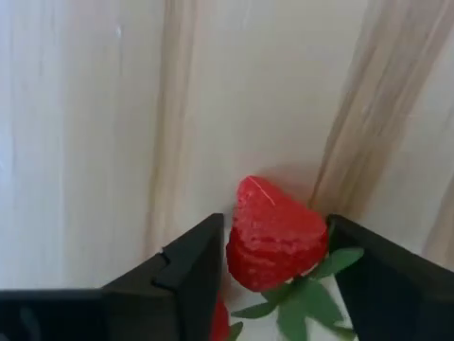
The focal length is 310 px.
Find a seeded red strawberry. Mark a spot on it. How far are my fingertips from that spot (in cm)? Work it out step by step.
Where the fingertips would meet: at (277, 228), depth ≈ 11.0 cm
Seeded red strawberry: at (278, 236), depth ≈ 8.3 cm
Ahead = object depth - fingertip depth = 8.3 - 11.0 = -2.7 cm
Right of the fingertips ≈ -0.2 cm
Down from the fingertips ≈ -0.2 cm
Total distance = sqrt(ahead^2 + right^2 + down^2) = sqrt((-2.7)^2 + (-0.2)^2 + (-0.2)^2) = 2.7 cm
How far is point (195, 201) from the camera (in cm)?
10.3
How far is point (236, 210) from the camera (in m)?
0.09
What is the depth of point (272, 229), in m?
0.08
